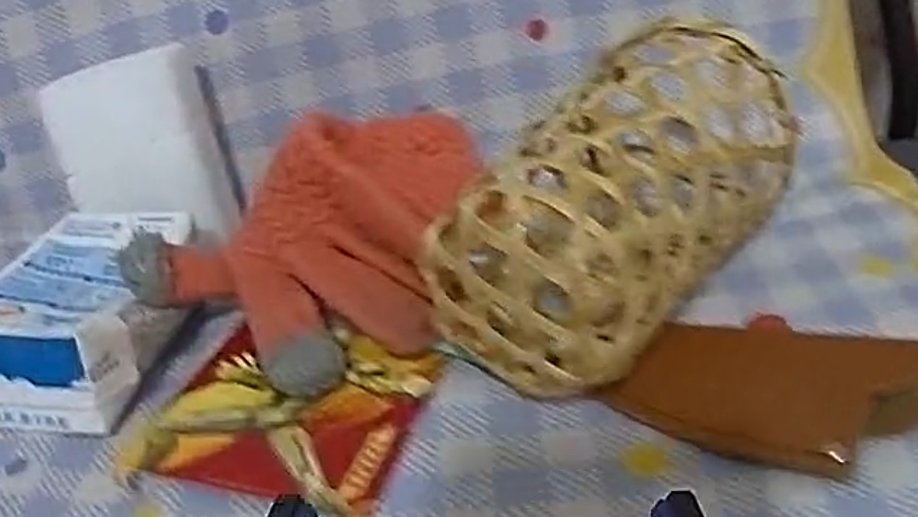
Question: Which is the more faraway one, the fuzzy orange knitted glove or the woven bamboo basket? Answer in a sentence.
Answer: The fuzzy orange knitted glove is the more distant one.

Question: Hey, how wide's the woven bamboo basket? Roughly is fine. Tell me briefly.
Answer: The woven bamboo basket: about 7 centimetres.

